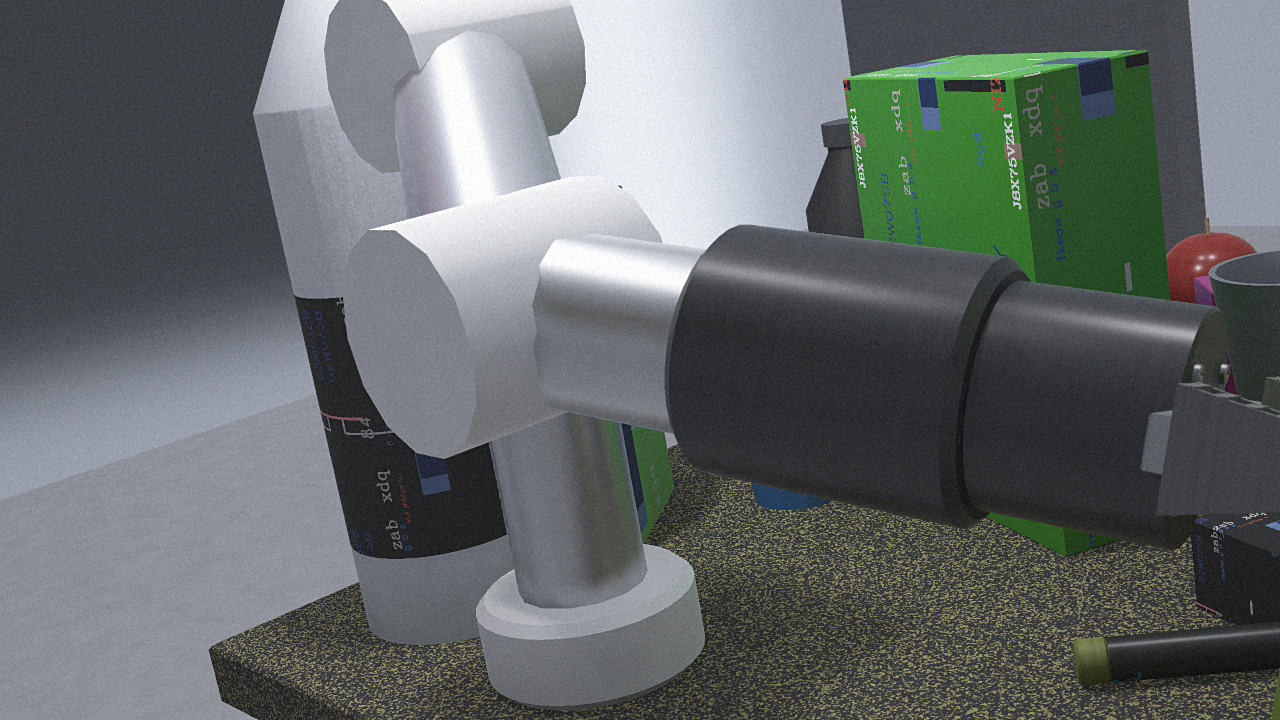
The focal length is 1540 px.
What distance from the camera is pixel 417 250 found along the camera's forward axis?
409mm

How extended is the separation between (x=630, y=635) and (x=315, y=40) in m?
0.27

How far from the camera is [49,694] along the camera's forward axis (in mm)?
3114

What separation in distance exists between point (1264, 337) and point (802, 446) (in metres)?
0.41

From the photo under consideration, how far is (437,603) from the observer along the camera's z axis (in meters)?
0.66

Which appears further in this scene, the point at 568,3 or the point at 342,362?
the point at 342,362

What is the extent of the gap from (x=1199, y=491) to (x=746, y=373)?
11.7 cm

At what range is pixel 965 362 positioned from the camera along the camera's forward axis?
0.35 m

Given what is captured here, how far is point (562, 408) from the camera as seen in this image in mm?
428

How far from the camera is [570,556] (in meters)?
0.58

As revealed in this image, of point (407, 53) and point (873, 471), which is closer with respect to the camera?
point (873, 471)

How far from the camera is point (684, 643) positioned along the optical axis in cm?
58.7

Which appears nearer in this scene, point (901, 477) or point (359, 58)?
point (901, 477)

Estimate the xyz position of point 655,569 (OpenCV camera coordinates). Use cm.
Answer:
(0.6, 8.3, 60.7)

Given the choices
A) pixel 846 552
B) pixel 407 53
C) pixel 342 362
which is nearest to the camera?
pixel 407 53

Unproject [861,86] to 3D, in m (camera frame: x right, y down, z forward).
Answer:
(0.102, -0.126, 0.711)

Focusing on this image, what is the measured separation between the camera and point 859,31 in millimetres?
3418

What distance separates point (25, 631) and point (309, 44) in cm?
324.1

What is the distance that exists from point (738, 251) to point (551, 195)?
77 mm

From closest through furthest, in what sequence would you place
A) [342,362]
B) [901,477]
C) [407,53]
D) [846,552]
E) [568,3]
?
[901,477] < [407,53] < [568,3] < [342,362] < [846,552]

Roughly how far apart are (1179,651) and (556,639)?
218 millimetres

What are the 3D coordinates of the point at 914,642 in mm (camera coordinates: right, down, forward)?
(104, 107, 585)

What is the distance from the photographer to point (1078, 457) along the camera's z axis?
341 mm
